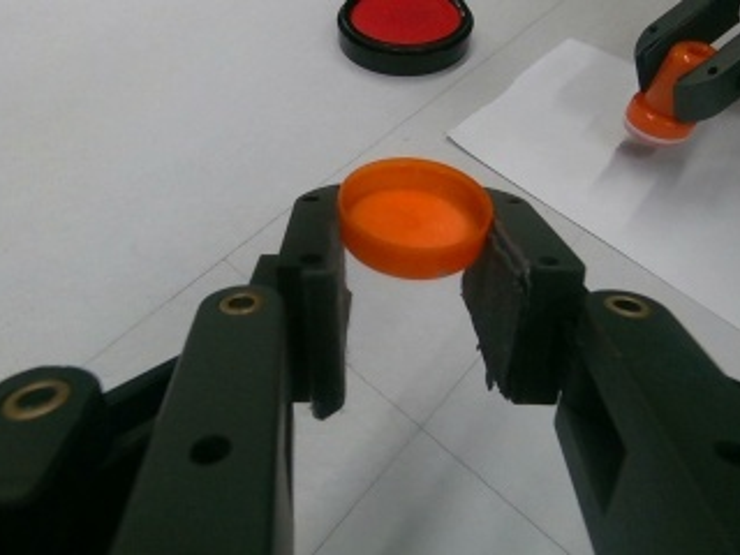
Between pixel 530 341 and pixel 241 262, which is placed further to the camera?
pixel 241 262

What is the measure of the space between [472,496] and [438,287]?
0.227 ft

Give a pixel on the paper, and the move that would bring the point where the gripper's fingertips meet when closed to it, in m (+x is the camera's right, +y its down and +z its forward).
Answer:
(718, 220), offset (0.131, -0.018, 0.086)

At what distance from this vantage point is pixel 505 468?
0.142 meters

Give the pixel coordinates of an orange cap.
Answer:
(415, 213)

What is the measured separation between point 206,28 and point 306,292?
24.9 centimetres

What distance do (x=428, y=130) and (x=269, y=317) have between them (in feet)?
0.564

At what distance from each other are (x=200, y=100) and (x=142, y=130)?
3.0cm

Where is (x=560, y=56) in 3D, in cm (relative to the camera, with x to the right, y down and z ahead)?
(9.8, -11.3, 25.5)

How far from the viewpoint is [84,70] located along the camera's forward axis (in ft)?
0.814

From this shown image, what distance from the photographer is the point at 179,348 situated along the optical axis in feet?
0.537

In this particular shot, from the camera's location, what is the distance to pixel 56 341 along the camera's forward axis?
0.539 ft

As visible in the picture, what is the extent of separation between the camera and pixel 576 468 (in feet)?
0.250

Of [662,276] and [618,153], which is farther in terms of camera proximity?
[618,153]

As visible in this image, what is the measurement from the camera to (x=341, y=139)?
0.220 m

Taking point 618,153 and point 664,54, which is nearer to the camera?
point 664,54

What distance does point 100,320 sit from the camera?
169mm

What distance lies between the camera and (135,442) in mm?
65

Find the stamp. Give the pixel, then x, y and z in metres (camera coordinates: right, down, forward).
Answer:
(664, 98), at (0.112, -0.068, 0.188)

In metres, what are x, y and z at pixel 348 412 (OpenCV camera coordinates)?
(-0.007, 0.041, 0.152)
